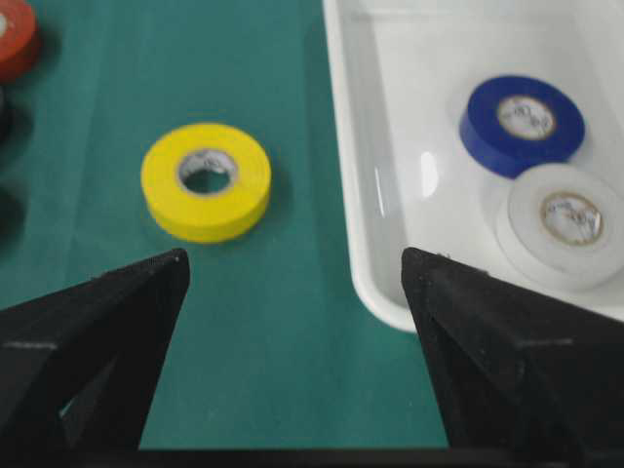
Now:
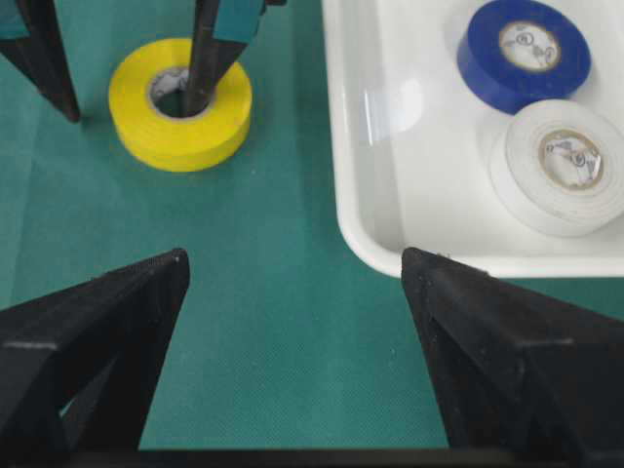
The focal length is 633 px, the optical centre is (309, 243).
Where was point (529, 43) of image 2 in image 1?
[526, 114]
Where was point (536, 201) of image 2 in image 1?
[540, 257]
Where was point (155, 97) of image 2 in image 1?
[183, 176]
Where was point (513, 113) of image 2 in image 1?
[514, 177]
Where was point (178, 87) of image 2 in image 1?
[204, 167]
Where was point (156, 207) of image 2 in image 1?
hidden
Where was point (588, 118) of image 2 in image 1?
[586, 179]
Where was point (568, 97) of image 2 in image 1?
[566, 162]
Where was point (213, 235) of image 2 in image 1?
[236, 299]
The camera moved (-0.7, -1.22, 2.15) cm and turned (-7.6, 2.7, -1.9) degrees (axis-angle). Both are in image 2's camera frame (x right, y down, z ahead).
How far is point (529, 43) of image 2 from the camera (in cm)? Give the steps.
Match in image 1: (526, 114)
Lens distortion: small
Without the rotation = (526, 114) rotated by (7.6, -2.7, 1.9) degrees = (506, 33)
Disparity in x = 506 - 529 = -23 px
Pixels from centre = 506 - 309 = 197 px
Depth = (focal length * move right - pixels from centre * move ahead) / disparity = (633 * (-0.7) - 197 * 2.15) / (-23) = (-443.1 - 423.55) / (-23) = -866.65 / (-23) = 37.7 cm
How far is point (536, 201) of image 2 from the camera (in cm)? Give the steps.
Match in image 1: (540, 257)
Lens distortion: small
Without the rotation = (540, 257) rotated by (7.6, -2.7, 1.9) degrees = (509, 180)
Disparity in x = 509 - 536 = -27 px
Pixels from centre = 509 - 309 = 200 px
Depth = (focal length * move right - pixels from centre * move ahead) / disparity = (633 * (-0.7) - 200 * 2.15) / (-27) = (-443.1 - 430) / (-27) = -873.1 / (-27) = 32.3 cm
